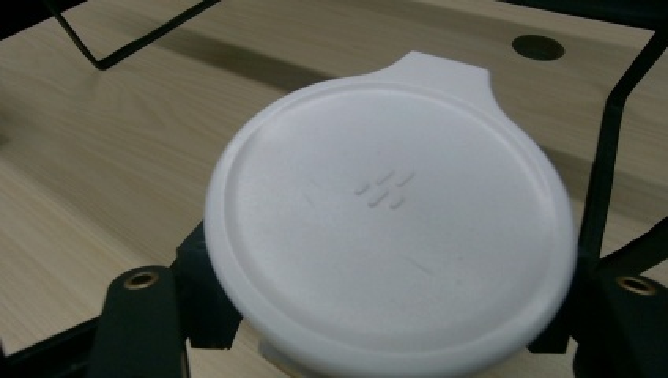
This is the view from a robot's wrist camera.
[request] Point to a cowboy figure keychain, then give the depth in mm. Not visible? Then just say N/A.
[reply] N/A
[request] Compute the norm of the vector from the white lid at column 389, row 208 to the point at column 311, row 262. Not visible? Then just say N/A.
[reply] About 21 mm
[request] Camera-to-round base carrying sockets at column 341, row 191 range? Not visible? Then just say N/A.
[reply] N/A
